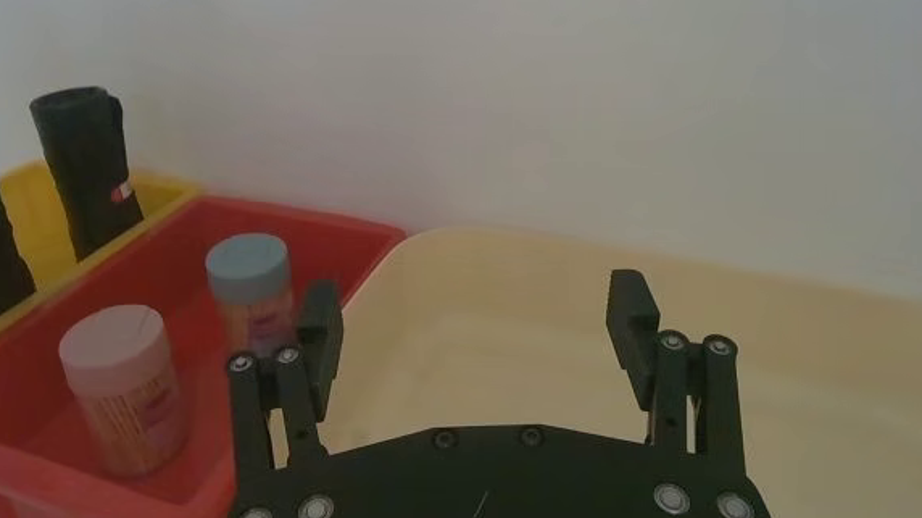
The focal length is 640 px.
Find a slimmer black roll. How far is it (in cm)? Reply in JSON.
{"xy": [79, 120], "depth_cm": 40.9}
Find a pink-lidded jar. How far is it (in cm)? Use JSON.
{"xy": [115, 354], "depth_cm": 31.4}
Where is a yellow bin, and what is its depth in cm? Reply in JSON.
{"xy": [36, 215], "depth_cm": 51.1}
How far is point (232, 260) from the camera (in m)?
0.388
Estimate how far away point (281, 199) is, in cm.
49.9
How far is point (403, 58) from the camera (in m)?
0.420
